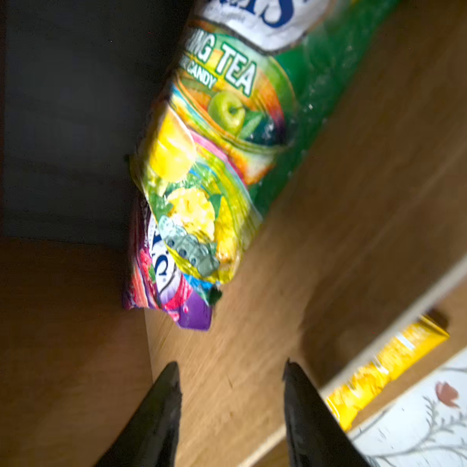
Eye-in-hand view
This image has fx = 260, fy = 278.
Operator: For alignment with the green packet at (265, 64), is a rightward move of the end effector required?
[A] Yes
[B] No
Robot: A
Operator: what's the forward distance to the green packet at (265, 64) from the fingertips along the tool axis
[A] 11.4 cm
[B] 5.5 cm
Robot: B
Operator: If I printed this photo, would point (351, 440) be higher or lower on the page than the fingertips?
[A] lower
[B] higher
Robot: A
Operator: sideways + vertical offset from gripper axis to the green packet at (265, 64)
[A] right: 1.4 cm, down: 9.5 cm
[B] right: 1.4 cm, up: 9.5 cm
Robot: B
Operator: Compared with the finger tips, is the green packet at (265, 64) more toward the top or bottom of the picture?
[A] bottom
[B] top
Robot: B
